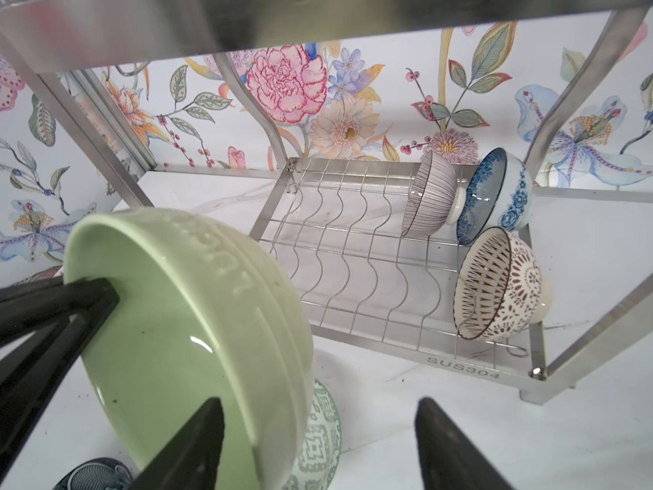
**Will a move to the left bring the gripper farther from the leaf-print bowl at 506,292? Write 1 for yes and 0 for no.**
1

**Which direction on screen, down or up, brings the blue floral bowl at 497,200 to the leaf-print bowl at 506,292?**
down

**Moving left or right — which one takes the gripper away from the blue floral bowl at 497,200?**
left

